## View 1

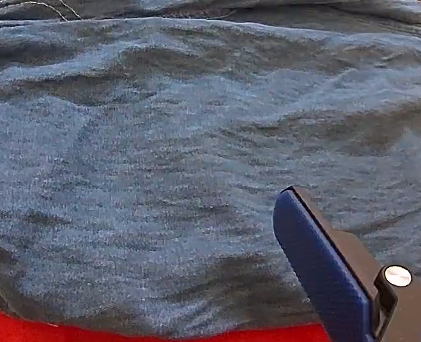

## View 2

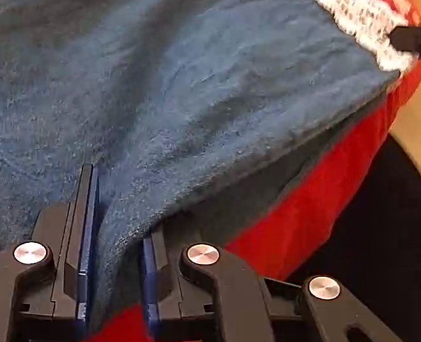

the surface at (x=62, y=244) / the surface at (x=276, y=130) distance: 0.09 m.
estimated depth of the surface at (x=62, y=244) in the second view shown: 0.09 m.
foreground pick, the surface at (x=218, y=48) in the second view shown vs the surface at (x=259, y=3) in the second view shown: The surface at (x=218, y=48) in the second view shown.
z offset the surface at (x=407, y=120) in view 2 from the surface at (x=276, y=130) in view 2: 0.20 m.
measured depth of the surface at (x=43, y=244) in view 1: 0.13 m.
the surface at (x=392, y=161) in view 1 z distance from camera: 0.21 m.
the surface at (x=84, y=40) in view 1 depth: 0.19 m.
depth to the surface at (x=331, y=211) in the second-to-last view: 0.19 m.
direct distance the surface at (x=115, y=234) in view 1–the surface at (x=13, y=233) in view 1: 0.04 m.
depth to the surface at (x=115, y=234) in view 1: 0.15 m.
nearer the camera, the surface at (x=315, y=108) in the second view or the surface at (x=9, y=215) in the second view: The surface at (x=9, y=215) in the second view.
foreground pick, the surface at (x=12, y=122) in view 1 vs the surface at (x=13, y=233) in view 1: The surface at (x=13, y=233) in view 1.
